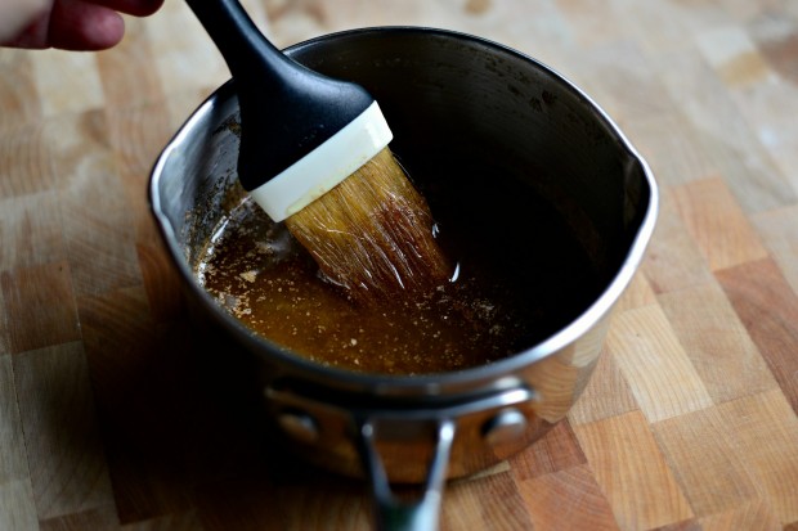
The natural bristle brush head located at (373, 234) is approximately 3.8cm in width.
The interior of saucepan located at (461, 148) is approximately 14.7cm in width.
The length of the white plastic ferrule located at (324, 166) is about 4.4cm.
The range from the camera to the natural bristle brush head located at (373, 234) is 45.2cm.
